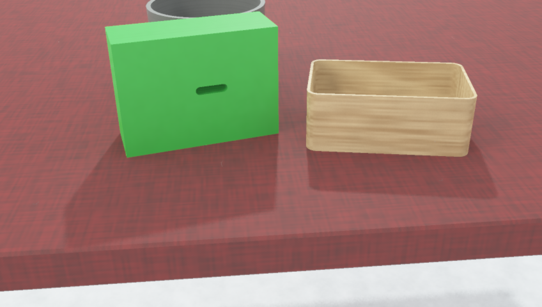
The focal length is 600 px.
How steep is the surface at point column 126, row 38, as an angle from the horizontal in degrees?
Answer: 0°
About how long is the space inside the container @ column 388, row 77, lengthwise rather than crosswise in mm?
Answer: 122mm
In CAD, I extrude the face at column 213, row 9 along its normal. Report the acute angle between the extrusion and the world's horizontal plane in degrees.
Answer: 3°
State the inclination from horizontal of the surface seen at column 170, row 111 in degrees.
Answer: 90°
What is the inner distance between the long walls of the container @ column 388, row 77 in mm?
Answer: 74mm
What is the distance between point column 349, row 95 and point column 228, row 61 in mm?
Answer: 96mm
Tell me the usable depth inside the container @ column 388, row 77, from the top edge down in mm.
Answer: 46mm
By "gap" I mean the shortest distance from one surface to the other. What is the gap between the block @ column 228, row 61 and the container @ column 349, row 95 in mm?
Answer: 24mm
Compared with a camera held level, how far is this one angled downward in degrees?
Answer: 28°
